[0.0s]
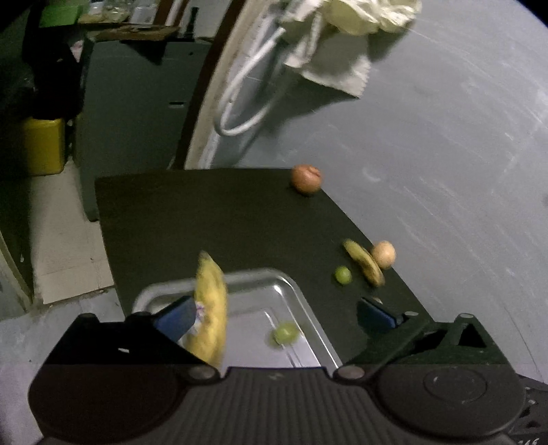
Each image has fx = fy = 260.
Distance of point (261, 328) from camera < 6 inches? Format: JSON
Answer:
{"estimate": false}
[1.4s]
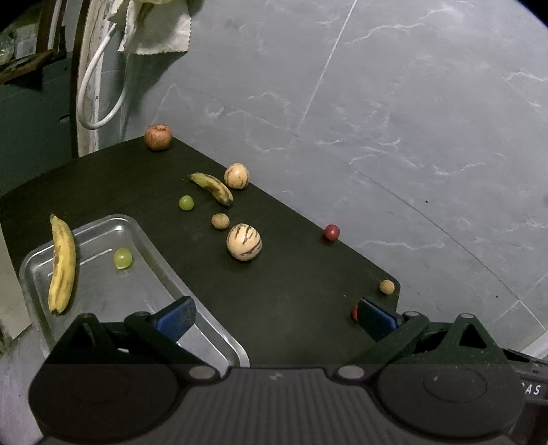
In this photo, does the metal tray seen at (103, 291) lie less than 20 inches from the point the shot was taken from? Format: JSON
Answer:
{"estimate": true}
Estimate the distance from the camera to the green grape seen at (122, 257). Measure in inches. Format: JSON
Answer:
{"estimate_in": 12}
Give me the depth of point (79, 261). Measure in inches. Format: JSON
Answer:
{"estimate_in": 11}
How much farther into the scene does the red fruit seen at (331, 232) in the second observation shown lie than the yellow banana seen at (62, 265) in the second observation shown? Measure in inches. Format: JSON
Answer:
{"estimate_in": 10}
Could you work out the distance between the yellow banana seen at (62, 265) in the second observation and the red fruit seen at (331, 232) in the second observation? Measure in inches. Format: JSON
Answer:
{"estimate_in": 18}
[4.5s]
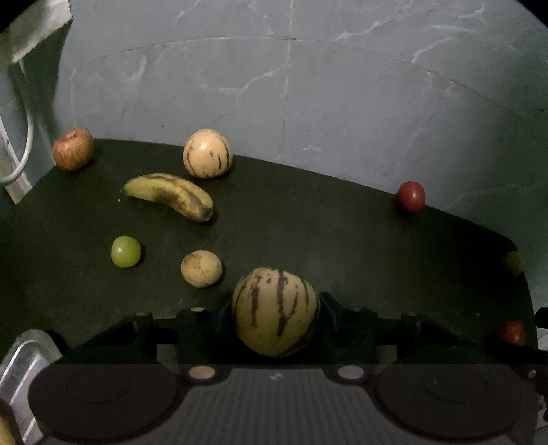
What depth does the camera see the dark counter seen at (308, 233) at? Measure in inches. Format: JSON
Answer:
{"estimate_in": 9}
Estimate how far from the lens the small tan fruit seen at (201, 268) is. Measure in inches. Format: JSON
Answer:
{"estimate_in": 6}
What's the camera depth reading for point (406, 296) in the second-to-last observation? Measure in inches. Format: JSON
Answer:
{"estimate_in": 20}
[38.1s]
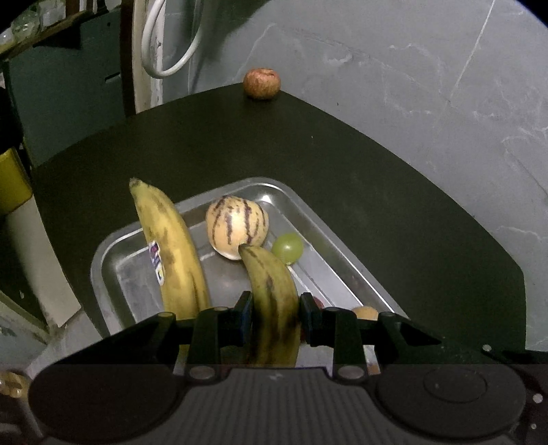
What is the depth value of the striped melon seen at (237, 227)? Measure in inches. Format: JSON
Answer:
{"estimate_in": 7}
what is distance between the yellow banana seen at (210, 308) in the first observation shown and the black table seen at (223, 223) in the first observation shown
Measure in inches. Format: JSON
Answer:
{"estimate_in": 7}
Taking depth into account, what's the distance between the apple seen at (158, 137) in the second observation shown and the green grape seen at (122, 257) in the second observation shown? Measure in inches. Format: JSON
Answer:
{"estimate_in": 13}
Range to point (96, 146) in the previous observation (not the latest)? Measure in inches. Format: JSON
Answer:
{"estimate_in": 13}
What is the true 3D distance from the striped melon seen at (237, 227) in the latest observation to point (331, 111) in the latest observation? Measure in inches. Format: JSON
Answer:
{"estimate_in": 15}
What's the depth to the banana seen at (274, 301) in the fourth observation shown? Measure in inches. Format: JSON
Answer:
{"estimate_in": 5}
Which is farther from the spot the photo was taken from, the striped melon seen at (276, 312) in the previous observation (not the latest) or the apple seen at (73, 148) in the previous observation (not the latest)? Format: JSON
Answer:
{"estimate": "apple"}
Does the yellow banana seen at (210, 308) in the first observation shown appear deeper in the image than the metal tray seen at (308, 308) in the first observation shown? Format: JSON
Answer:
{"estimate": false}
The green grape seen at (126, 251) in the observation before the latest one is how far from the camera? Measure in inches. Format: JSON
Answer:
{"estimate_in": 7}
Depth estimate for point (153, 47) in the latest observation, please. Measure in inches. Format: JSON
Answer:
{"estimate_in": 18}
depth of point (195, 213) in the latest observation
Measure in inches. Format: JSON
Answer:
{"estimate_in": 9}
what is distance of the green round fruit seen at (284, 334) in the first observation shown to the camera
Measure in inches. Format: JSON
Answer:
{"estimate_in": 11}
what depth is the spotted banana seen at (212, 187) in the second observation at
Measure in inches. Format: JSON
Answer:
{"estimate_in": 18}
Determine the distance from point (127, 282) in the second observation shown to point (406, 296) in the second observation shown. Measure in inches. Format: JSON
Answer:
{"estimate_in": 21}
